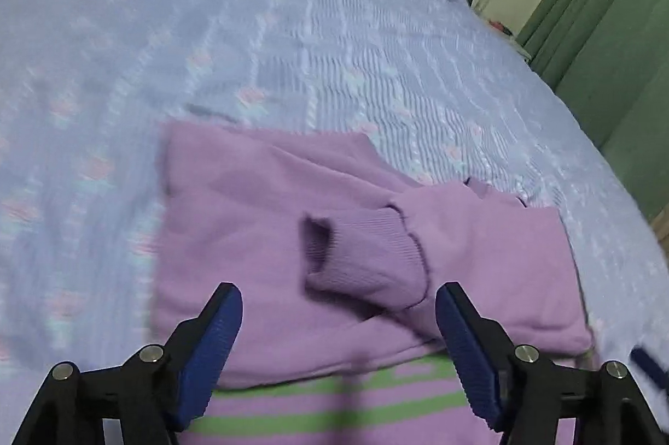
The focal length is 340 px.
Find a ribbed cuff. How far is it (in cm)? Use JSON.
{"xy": [362, 254], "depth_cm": 18.2}
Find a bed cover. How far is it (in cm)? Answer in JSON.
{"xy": [213, 5], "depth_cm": 34.4}
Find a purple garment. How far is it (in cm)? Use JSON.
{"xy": [395, 237], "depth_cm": 20.3}
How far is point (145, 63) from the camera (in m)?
0.241
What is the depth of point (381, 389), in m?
0.168
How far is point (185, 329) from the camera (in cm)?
8.1
